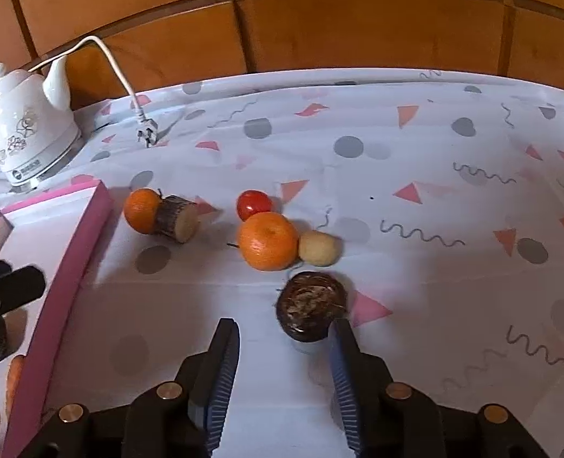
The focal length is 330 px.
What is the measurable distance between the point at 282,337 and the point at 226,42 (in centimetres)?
40.3

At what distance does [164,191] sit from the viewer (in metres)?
0.307

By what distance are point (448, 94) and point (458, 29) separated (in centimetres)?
10.4

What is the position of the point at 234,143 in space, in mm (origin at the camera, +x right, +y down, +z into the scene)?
(-51, -92, 346)

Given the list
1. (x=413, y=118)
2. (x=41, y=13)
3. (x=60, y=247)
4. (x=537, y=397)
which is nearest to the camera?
(x=537, y=397)

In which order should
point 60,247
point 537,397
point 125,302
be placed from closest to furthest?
point 537,397 → point 125,302 → point 60,247

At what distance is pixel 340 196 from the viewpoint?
282mm

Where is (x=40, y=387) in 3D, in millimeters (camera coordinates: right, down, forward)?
(-166, 107, 164)

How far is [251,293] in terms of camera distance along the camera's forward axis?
219mm

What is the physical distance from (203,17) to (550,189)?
474 millimetres

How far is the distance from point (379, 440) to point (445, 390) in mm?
122

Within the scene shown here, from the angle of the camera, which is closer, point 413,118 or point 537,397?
point 537,397

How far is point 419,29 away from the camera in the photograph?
14.64 inches

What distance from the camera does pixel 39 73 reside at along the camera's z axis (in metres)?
0.420

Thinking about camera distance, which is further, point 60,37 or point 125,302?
point 60,37

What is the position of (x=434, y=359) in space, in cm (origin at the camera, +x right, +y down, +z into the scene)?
(9.0, 7.6, 17.0)

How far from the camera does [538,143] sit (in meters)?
0.302

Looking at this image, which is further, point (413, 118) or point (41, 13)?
point (41, 13)

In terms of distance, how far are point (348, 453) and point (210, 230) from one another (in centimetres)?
19.4

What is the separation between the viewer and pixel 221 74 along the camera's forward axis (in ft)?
1.474

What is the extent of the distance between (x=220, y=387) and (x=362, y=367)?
0.040 metres

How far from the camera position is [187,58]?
429mm

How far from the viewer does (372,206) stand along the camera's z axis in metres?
0.269
